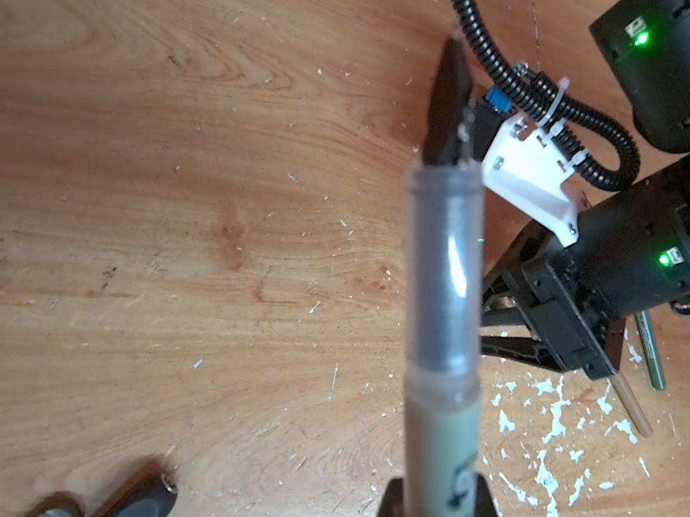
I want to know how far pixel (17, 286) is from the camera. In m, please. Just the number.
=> 0.233
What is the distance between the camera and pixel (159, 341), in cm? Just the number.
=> 24.4
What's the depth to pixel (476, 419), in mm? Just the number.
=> 62
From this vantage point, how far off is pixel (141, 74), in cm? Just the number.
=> 25.8
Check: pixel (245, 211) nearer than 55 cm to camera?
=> Yep.
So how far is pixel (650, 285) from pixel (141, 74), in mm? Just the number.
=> 283
